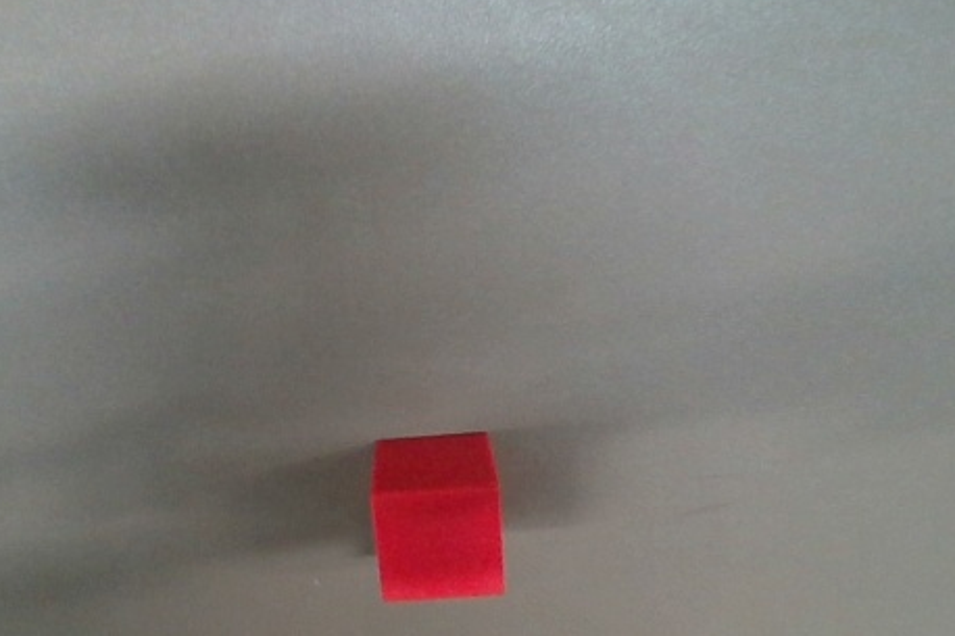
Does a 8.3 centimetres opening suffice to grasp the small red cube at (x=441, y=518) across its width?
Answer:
Yes
